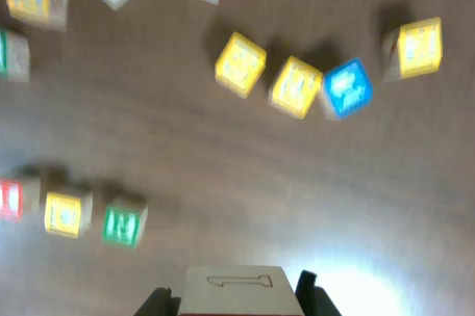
Operator: Would a camera move just long enough to touch the block at x=240, y=315 be too short to touch the blue cube at x=346, y=93? Return JSON.
Robot: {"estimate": "yes"}
Operator: Which direction, left or right, would a camera pan that heads away from the blue cube at x=346, y=93? Return JSON.
Robot: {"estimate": "left"}
Operator: Looking through the camera, which side of the blue cube at x=346, y=93 does the block at x=240, y=315 not sit on, left or right? Return JSON.
Robot: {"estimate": "right"}
Operator: Suppose both were swapped for identical balls at the same spots. Which ball would appear tinier, the block at x=240, y=315 or the yellow cube at x=296, y=88? Return JSON.
Robot: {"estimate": "the yellow cube"}
